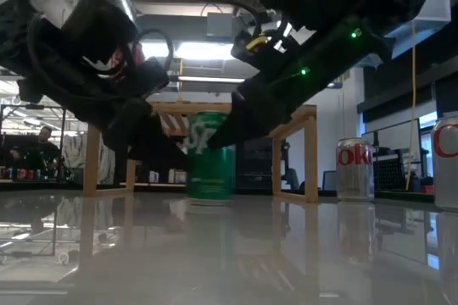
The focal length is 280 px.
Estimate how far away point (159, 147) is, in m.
0.310
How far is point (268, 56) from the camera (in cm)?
31.3
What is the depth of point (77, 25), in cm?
31.0
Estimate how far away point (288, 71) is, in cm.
30.9
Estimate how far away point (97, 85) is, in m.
0.320
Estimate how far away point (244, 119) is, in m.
0.310
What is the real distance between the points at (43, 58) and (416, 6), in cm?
43.0
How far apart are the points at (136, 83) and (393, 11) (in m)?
0.291
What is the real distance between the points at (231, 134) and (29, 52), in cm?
25.4
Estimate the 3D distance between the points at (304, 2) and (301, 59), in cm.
5.7
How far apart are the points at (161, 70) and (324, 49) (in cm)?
18.2
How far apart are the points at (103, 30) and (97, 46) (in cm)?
2.0
